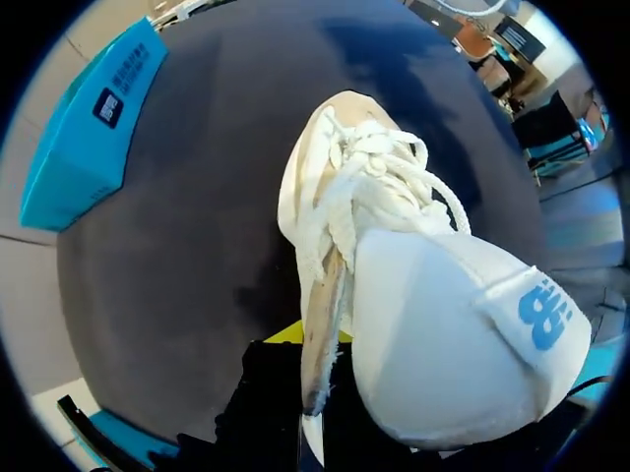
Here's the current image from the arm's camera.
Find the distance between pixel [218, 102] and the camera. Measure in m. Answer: around 0.200 m
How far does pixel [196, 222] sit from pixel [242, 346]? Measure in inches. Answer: around 5.1 in
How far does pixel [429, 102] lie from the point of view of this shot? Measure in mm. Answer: around 201 mm
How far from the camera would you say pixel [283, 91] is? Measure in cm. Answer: around 20.1 cm
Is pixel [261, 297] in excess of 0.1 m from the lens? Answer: yes
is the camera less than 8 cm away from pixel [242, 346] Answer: no
